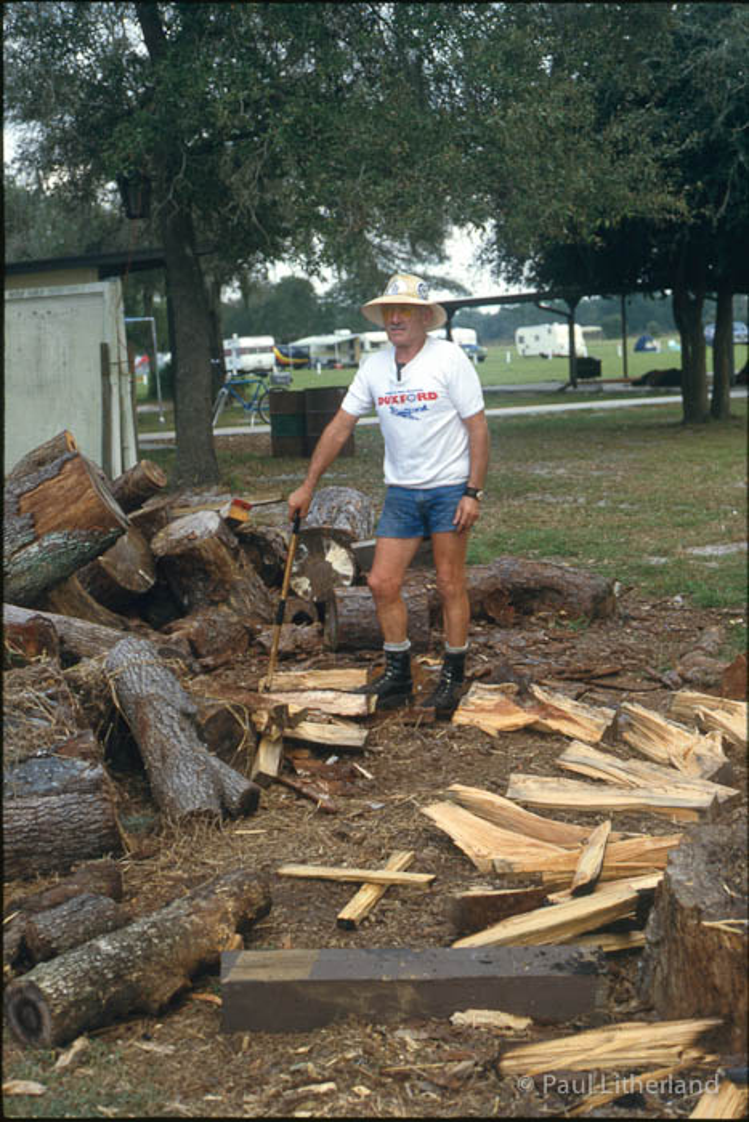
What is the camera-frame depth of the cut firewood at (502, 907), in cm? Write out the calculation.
Opposite edges: (450, 922), (544, 889)
True size parallel to the image plane ≈ 29.8 cm
Size in the image = sqrt((544 - 450)^2 + (922 - 889)^2) = 100 px
Focal length ≈ 1180 px
Distance from the camera = focal length * true size / size in the image = 1180 * 29.8 / 100 = 351.6 cm
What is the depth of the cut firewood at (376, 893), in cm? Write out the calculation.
Opposite edges: (407, 850), (341, 929)
True size parallel to the image plane ≈ 32.6 cm
Size in the image = sqrt((407 - 341)^2 + (929 - 850)^2) = 103 px
Distance from the camera = focal length * true size / size in the image = 1180 * 32.6 / 103 = 373.5 cm
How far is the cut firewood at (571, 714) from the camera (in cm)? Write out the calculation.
Opposite edges: (529, 690), (614, 718)
True size parallel to the image plane ≈ 41.5 cm
Size in the image = sqrt((614 - 529)^2 + (718 - 690)^2) = 89 px
Distance from the camera = focal length * true size / size in the image = 1180 * 41.5 / 89 = 550.2 cm
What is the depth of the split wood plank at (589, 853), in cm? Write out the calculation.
Opposite edges: (603, 821), (582, 894)
True size parallel to the image plane ≈ 23.9 cm
Size in the image = sqrt((603 - 582)^2 + (894 - 821)^2) = 76 px
Distance from the camera = focal length * true size / size in the image = 1180 * 23.9 / 76 = 371.1 cm
